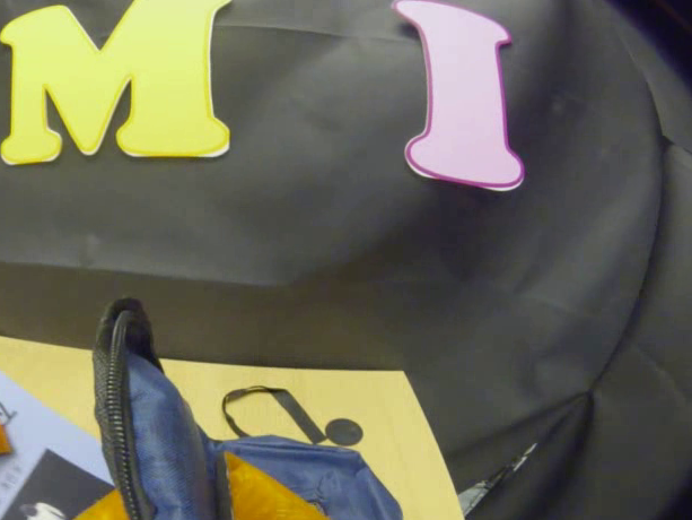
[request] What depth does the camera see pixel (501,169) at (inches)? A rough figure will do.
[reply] 18
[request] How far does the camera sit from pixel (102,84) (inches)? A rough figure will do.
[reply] 14
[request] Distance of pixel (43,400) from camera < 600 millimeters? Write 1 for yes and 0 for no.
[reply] 1
